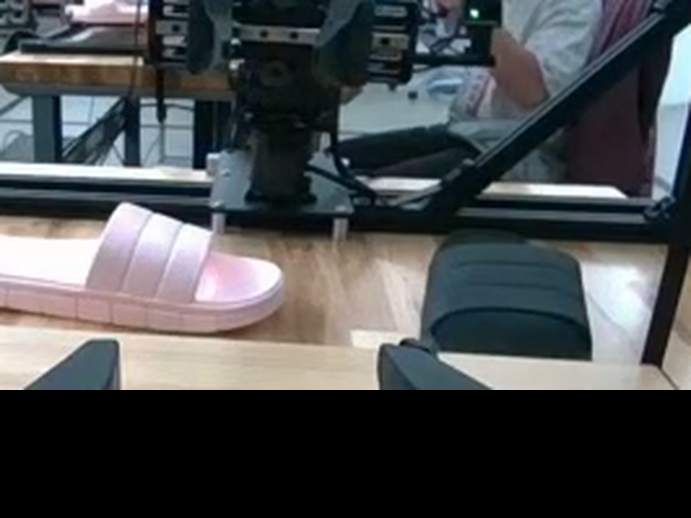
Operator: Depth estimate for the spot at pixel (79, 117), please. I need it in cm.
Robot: 220.1
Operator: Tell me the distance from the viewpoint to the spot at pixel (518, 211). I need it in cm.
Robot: 81.2
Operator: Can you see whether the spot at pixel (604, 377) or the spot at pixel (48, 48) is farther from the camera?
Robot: spot at pixel (48, 48)
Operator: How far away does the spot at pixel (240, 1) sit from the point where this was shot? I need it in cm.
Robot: 63.4
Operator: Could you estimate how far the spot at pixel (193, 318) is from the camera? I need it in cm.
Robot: 54.6
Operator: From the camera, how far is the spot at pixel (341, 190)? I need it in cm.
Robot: 79.6
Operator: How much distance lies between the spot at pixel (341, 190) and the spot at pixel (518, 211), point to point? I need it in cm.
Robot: 16.1
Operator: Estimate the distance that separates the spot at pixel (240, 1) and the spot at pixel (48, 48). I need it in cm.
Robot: 145.8
